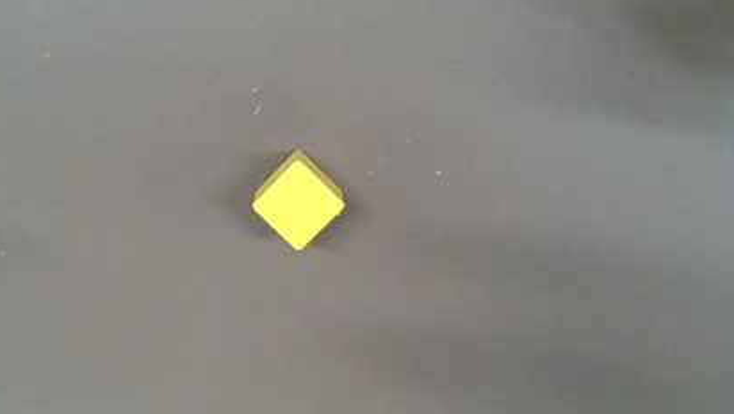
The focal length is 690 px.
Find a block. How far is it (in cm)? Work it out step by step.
Position in the image: (300, 200)
Opposite edges: (272, 174), (324, 227)
Size in the image = √((324 - 272)² + (227 - 174)²) = 74 px
Actual size ≈ 5.5 cm
Depth = focal length · actual size / size in the image = 690 · 5.5 / 74 = 51.3 cm
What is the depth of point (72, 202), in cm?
56.9
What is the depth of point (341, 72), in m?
0.53
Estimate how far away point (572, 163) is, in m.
0.53
